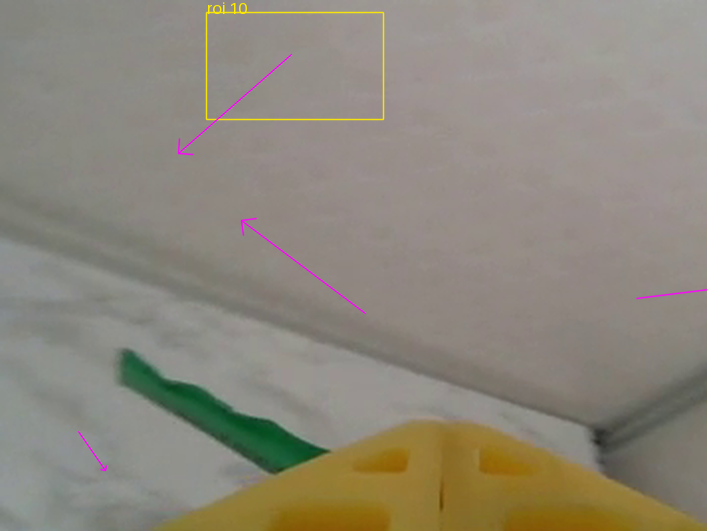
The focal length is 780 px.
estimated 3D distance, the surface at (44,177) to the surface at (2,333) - 13 cm.
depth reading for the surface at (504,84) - 61 cm.
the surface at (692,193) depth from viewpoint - 72 cm.
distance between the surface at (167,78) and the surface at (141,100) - 3 cm.
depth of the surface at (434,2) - 55 cm.
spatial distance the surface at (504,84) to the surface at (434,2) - 10 cm.
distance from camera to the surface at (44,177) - 69 cm.
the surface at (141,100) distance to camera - 62 cm.
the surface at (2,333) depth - 65 cm.
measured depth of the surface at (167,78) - 60 cm.
